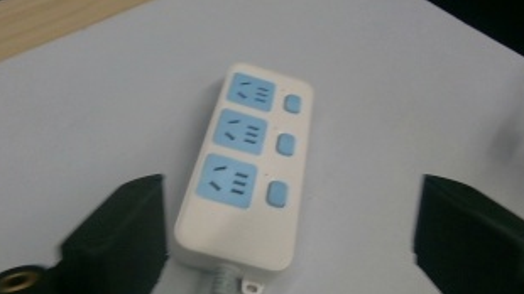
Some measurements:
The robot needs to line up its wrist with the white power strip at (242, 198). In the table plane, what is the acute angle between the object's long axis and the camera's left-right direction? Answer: About 80°
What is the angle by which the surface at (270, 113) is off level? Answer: About 2°
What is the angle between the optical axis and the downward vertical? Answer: About 40°
